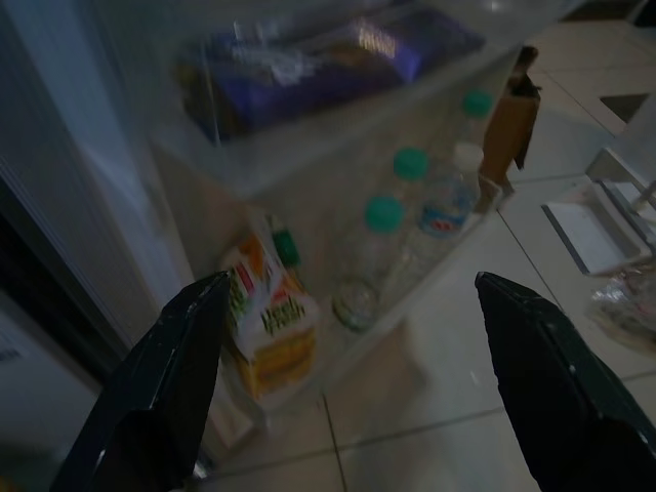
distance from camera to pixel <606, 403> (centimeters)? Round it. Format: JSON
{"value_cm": 6}
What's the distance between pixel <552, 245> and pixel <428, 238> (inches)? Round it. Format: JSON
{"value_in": 28}
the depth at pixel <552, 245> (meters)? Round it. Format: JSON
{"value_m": 1.02}
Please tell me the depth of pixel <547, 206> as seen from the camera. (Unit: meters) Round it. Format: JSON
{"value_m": 1.09}
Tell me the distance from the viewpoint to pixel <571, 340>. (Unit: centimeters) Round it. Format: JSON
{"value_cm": 8}
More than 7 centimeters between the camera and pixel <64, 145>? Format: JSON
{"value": true}
